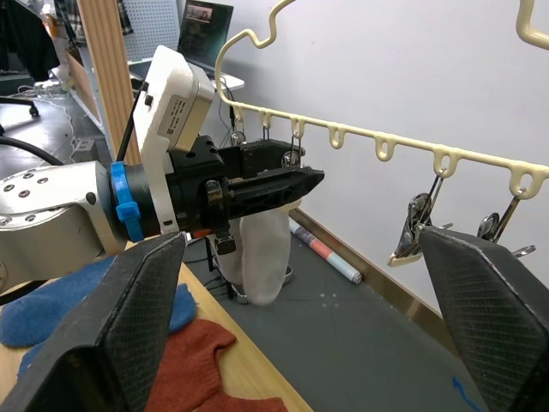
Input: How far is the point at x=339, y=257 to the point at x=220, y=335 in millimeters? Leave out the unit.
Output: 941
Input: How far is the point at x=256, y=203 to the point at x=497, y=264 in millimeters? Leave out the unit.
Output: 159
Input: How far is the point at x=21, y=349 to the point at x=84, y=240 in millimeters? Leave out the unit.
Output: 249
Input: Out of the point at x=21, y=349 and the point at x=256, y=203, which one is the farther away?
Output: point at x=21, y=349
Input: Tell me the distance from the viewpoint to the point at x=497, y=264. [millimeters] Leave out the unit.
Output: 72
